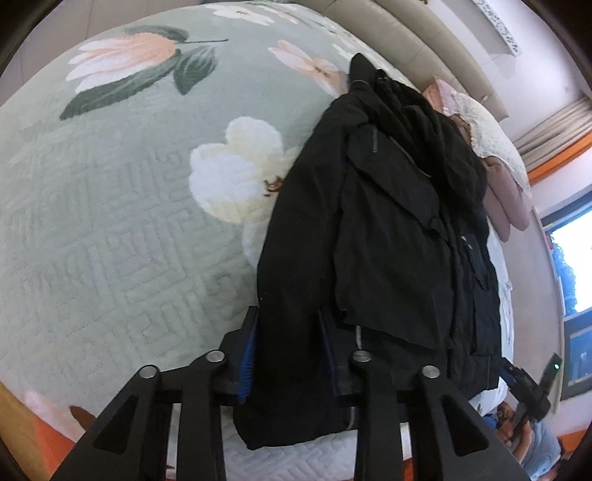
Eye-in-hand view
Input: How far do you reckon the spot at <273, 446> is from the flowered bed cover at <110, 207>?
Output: 15.7 centimetres
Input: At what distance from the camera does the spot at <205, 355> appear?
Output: 7.4 centimetres
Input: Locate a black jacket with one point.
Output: <389, 229>
